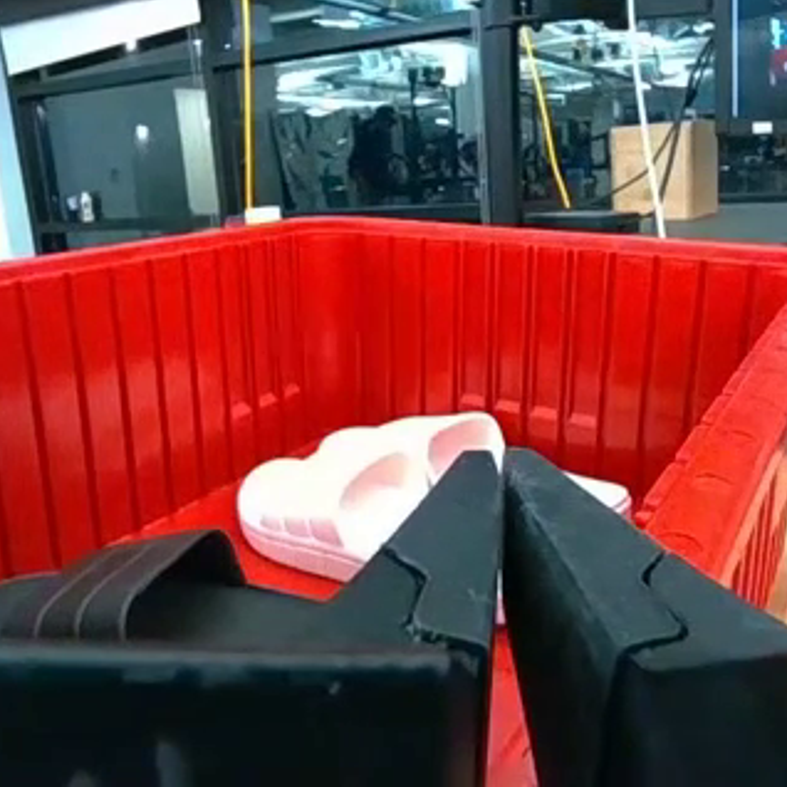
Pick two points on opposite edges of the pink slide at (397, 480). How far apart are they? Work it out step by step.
True size ≈ 20.5 cm
Endpoints: (253, 544), (501, 436)
Apparent size = √((501 − 253)² + (544 − 436)²) = 270 px
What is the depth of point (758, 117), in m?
1.008
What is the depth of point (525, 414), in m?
0.654
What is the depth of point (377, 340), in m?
0.717
